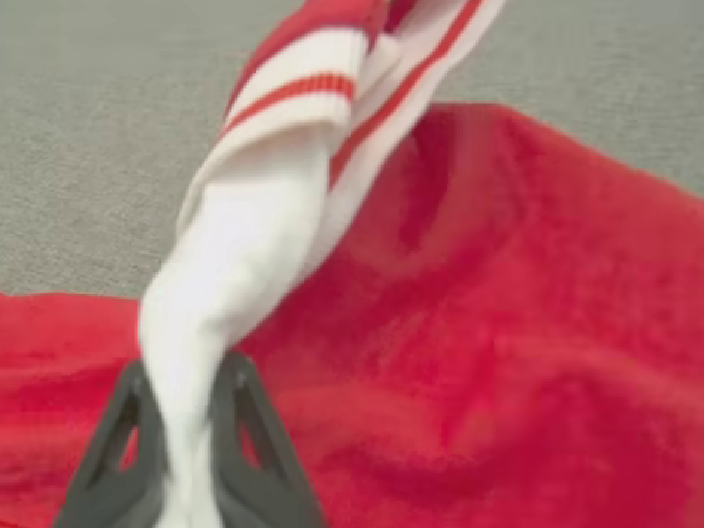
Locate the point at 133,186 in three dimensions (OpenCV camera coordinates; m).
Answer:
(-0.086, -0.031, 0.285)

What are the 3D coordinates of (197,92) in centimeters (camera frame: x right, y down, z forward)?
(-6.9, -7.8, 33.4)

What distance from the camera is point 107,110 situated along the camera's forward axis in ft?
1.09

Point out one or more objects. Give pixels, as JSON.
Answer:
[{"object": "garment", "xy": [548, 414]}, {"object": "white fabric", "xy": [249, 234]}]

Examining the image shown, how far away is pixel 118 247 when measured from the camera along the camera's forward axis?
0.26 m

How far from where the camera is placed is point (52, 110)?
0.34 m

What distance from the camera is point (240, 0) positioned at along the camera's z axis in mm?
407

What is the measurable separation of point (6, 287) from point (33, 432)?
8.5 cm

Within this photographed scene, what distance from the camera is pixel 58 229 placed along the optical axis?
271mm

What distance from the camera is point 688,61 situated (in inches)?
12.17

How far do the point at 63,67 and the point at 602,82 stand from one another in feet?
0.82

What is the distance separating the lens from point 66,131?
32.2cm

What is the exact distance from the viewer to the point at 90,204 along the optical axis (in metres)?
0.28
